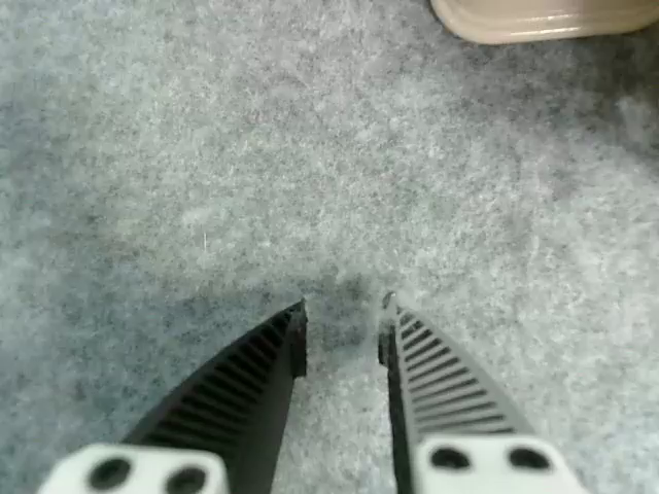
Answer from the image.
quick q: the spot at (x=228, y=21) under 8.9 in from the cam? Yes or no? Yes.
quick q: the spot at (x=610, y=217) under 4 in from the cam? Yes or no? No.
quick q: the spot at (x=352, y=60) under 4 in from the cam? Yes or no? No.
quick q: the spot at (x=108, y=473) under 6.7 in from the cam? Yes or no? Yes.
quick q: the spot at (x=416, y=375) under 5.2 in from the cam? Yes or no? Yes.
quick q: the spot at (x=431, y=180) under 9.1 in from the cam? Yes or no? Yes.
